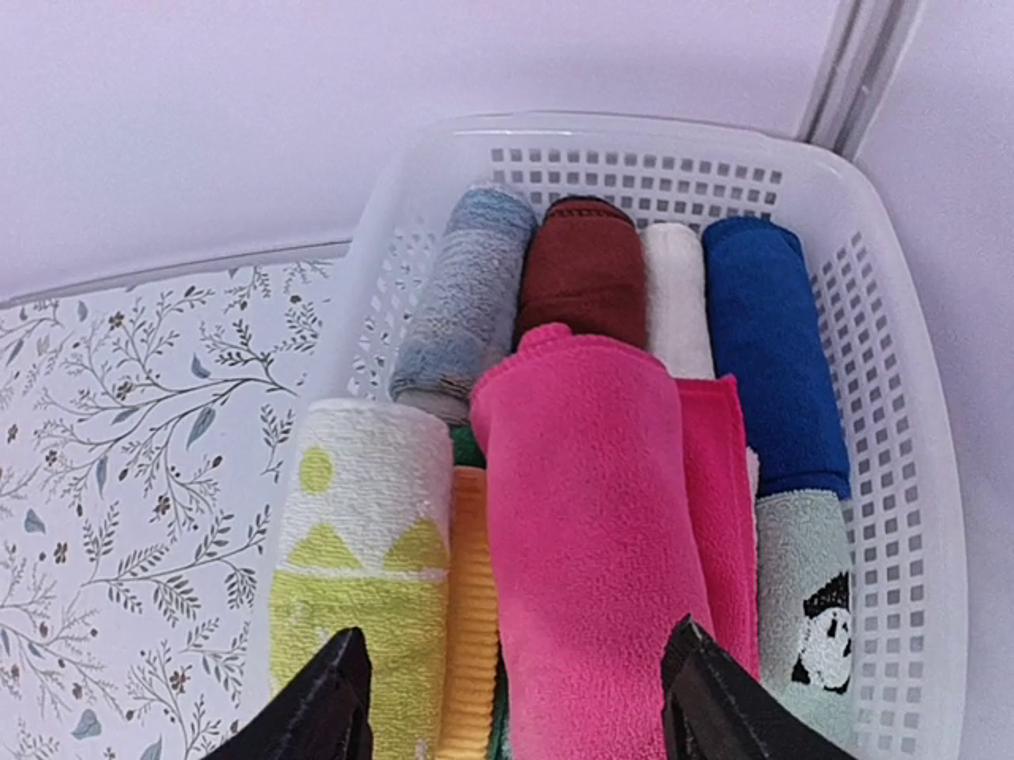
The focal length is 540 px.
proximity winner the dark red towel at pixel (582,273) vs the white basket: the white basket
true width of the grey-blue towel at pixel (463,301): 5 centimetres
farther object (the blue towel at pixel (769,341) | the hot pink towel at pixel (610,539)): the blue towel
3D distance between the dark red towel at pixel (582,273) and the blue towel at pixel (769,341): 10 centimetres
